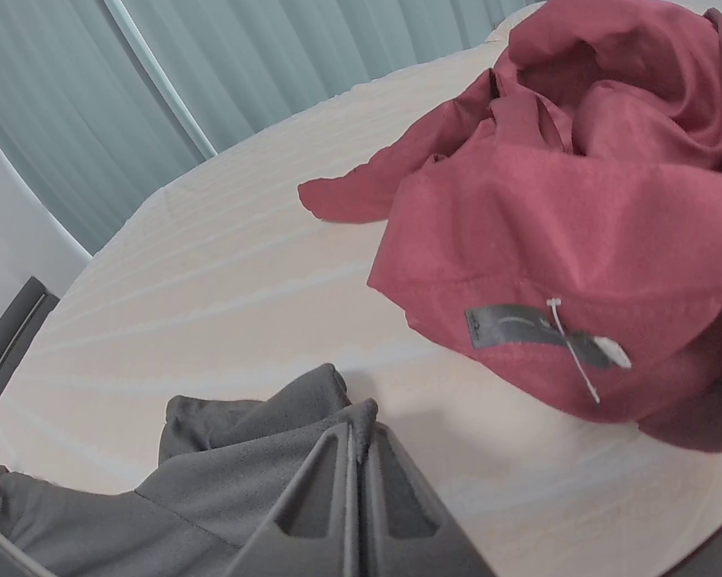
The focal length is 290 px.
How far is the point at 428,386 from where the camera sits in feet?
0.443

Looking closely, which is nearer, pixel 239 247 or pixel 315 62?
pixel 239 247

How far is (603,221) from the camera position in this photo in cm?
5.3

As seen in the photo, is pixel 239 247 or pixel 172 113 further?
pixel 172 113

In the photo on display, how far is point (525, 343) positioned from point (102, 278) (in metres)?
0.857

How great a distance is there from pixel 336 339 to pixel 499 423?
103mm

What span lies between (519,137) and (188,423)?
0.221m

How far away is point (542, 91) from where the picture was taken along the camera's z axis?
0.553ft

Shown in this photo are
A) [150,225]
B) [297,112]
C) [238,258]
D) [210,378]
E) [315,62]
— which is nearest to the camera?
[210,378]

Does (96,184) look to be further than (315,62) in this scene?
Yes

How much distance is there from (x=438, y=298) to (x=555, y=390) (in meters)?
0.054

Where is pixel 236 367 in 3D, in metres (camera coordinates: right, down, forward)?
(-0.088, 0.057, 0.193)

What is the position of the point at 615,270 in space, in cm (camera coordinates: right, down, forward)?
(5.4, -0.3, 4.9)

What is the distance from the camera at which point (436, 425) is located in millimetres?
121

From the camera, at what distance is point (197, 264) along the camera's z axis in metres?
0.344

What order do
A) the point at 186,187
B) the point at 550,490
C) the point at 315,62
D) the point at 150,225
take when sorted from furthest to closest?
the point at 315,62
the point at 186,187
the point at 150,225
the point at 550,490

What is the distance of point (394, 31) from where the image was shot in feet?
3.082

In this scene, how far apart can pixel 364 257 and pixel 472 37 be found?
1.381 m

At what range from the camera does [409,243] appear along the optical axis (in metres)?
0.111

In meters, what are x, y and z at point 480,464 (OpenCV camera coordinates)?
(0.049, 0.072, 0.103)

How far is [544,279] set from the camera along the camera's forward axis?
0.223ft

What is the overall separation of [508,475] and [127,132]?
78.71 inches

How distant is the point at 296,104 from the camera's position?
1.156 meters
